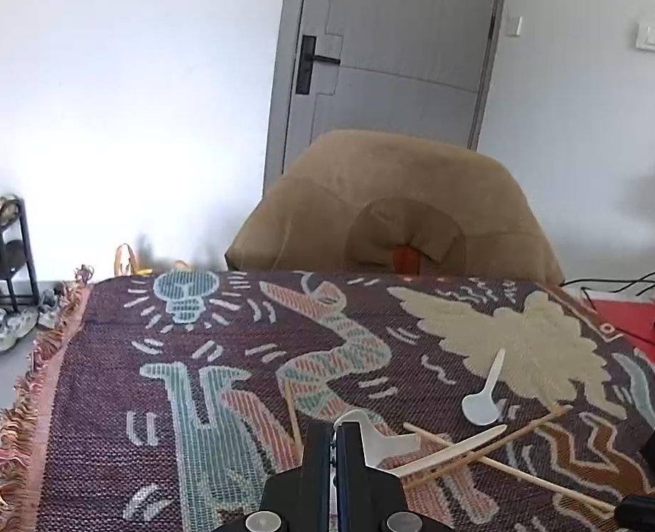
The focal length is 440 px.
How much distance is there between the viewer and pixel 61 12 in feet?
4.066

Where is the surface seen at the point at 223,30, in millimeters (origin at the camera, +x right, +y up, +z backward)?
(-374, 875, -1432)

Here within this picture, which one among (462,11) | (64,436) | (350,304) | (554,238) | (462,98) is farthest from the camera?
(462,98)

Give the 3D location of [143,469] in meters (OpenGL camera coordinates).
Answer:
(-0.128, -0.137, -0.263)

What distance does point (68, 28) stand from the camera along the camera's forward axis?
4.187 feet

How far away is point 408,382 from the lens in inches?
15.50

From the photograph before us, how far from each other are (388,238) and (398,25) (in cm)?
120.5

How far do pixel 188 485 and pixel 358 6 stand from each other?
1.679 meters

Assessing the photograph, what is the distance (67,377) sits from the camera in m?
0.325

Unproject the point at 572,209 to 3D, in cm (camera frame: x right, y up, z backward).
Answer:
(77.3, 20.1, -125.1)

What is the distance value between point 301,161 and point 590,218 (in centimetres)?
93.5

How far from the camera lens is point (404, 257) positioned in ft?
2.515

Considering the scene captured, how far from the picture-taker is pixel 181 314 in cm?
44.7

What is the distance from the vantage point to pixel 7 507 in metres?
0.199

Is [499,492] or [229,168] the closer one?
[499,492]

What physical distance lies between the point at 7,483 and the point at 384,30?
1.751m

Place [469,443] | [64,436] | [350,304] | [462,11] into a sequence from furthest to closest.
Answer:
[462,11], [350,304], [469,443], [64,436]

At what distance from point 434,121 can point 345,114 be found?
15.22 inches

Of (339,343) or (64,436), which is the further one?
(339,343)

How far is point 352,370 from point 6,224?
5.227 feet

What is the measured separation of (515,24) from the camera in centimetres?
147.8

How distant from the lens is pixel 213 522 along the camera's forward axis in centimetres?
23.6
